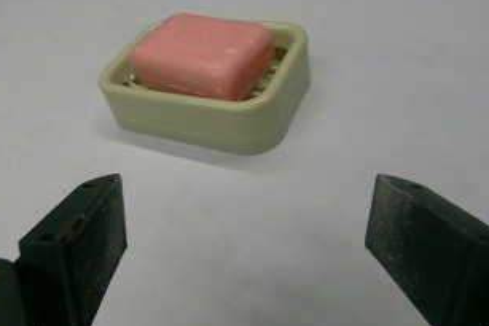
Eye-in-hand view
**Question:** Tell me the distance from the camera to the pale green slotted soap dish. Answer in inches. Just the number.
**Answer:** 7

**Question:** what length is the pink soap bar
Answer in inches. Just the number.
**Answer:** 3

